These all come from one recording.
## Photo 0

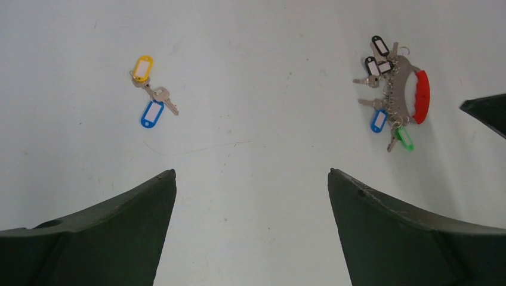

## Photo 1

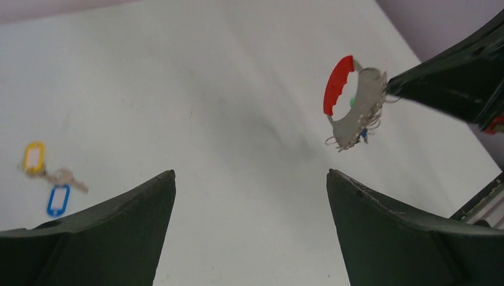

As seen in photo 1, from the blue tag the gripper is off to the right.
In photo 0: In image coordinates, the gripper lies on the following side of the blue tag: left.
